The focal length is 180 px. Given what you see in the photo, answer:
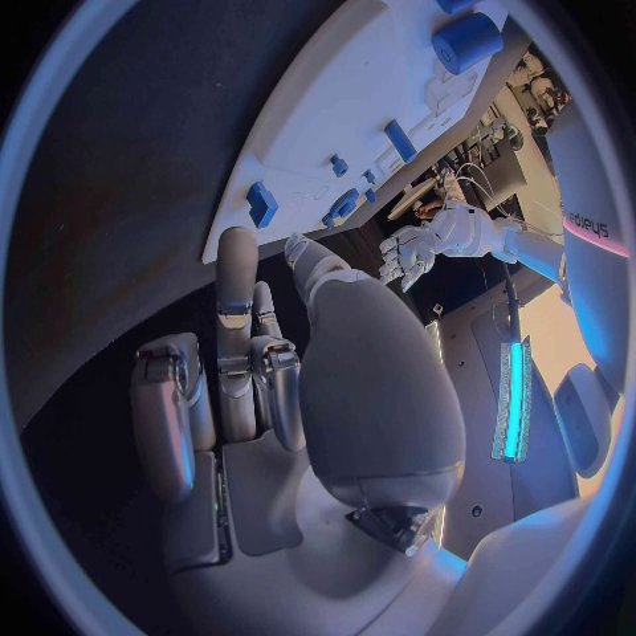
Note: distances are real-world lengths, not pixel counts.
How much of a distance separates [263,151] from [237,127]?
21 mm

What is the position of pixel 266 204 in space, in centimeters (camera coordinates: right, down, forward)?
(-3.5, -6.9, 12.3)

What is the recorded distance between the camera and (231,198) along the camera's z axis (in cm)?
12.1

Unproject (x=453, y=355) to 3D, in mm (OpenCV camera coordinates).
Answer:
(1978, 432, 2026)

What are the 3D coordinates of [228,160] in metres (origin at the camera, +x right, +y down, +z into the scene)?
(-0.057, -0.085, 0.096)

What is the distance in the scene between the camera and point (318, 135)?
0.346 feet

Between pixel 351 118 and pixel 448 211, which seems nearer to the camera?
pixel 351 118

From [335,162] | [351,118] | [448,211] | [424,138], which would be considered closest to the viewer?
[351,118]

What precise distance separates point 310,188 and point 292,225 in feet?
0.229

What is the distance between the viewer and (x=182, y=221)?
0.358 feet

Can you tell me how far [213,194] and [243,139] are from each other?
4.1cm

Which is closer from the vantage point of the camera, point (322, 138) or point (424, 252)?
point (322, 138)

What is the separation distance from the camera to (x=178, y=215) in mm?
101

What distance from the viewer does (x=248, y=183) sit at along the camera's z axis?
120 mm

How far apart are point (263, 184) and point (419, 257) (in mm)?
372

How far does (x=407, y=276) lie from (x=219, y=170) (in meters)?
0.398

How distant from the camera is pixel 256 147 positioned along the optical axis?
0.306ft

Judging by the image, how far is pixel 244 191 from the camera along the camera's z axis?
125 mm

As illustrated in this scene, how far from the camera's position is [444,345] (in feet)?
7.615

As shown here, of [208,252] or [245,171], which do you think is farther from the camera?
[208,252]

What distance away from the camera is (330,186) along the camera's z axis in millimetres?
211

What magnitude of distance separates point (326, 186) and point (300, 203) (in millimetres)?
39

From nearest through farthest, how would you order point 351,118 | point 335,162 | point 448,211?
point 351,118
point 335,162
point 448,211
